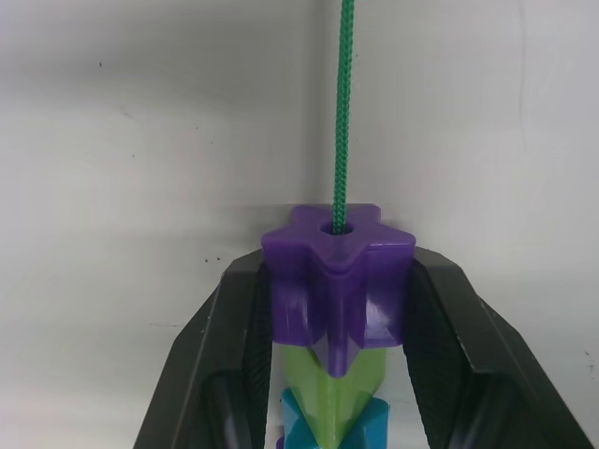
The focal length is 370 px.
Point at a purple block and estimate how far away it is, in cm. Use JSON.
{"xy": [338, 285], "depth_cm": 7.3}
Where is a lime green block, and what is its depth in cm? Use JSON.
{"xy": [331, 402], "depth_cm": 9.7}
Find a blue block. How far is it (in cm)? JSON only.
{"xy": [367, 434], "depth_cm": 10.3}
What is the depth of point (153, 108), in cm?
9.3
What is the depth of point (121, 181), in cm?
10.1
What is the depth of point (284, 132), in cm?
9.2
